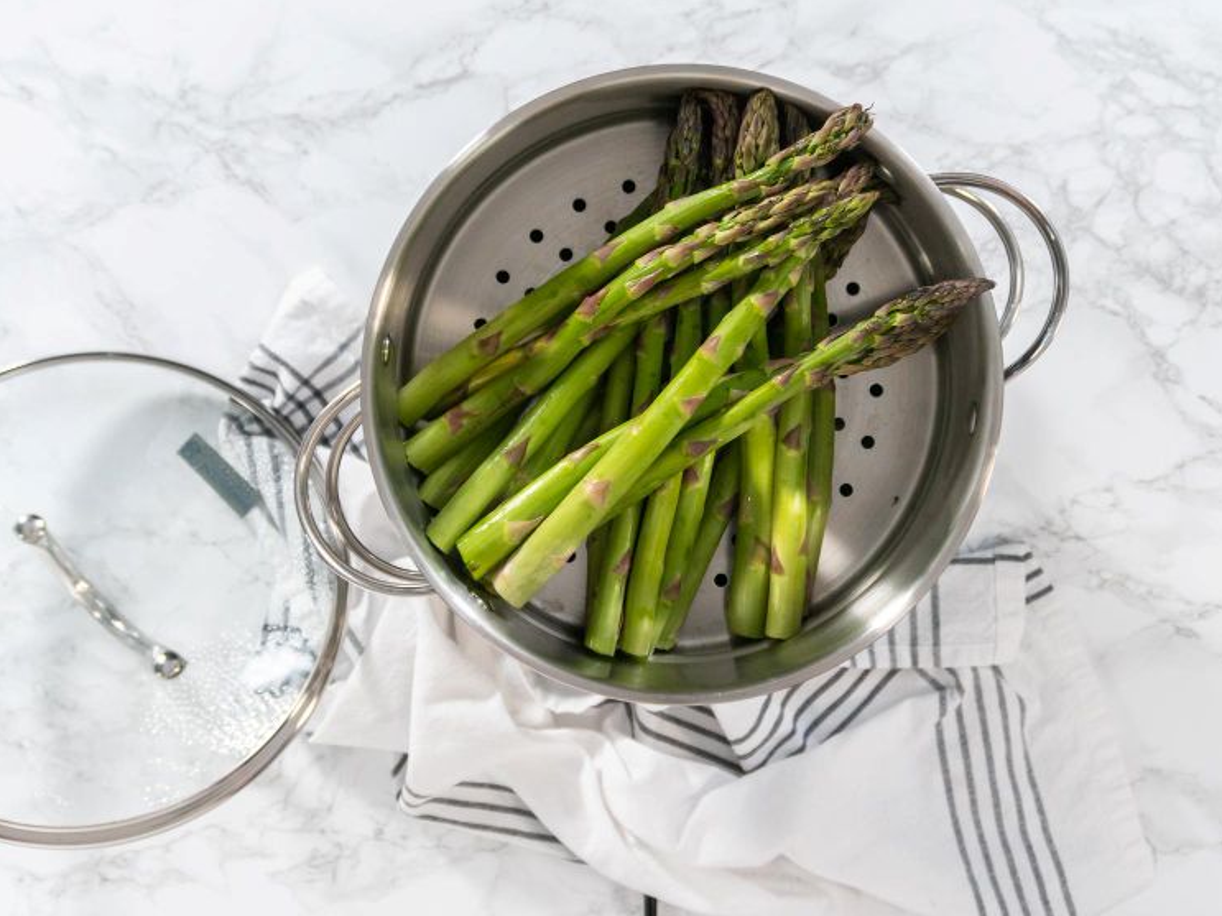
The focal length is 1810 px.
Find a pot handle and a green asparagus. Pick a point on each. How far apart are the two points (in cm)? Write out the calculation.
Pot handle: at (336, 513), depth ≈ 61.8 cm
Green asparagus: at (619, 260), depth ≈ 61.9 cm
Difference in the image plane ≈ 13.0 cm
Depth difference = 61.9 - 61.8 = 0.1 cm
Distance = sqrt(difference in the image plane^2 + depth difference^2) = sqrt(13.0^2 + 0.1^2) = 13.0 cm
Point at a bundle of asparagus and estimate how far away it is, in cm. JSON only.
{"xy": [670, 388], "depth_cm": 60.8}
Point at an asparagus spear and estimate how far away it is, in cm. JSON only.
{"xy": [749, 459], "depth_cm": 63.6}
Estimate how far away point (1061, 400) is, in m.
0.722
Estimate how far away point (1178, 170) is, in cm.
72.0
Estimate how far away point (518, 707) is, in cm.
68.9
